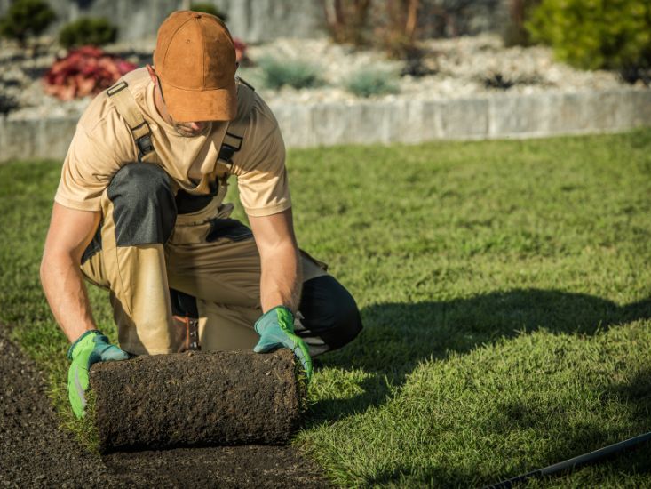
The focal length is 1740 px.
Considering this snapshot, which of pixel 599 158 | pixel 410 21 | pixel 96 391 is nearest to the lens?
pixel 96 391

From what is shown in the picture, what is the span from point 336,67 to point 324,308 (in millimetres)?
12927

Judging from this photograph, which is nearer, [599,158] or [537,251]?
[537,251]

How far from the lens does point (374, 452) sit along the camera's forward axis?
20.3 feet

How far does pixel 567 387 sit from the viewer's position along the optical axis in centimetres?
702

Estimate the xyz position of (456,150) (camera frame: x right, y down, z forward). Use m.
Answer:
(1.16, -0.83, 15.39)

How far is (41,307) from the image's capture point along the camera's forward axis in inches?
370

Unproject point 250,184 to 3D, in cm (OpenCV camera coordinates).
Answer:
(-30, -24, 695)

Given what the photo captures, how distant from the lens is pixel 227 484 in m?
5.91

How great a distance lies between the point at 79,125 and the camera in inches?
259

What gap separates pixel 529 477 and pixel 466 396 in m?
1.28

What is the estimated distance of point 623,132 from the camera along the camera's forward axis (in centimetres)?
1606

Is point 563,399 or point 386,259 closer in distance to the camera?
point 563,399

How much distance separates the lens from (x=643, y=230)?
11248 mm

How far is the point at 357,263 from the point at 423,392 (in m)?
3.44

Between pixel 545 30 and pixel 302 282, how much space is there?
44.0 ft

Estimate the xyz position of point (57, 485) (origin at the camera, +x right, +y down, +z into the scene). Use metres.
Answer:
(-0.92, 0.82, 5.96)

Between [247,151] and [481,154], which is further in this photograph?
[481,154]

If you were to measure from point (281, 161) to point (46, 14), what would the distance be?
48.6 ft

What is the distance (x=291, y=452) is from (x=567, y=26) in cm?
1303

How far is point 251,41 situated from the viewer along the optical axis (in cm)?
2335

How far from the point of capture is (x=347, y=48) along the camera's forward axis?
2176 centimetres

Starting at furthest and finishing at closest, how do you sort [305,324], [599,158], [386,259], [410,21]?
[410,21] > [599,158] > [386,259] > [305,324]
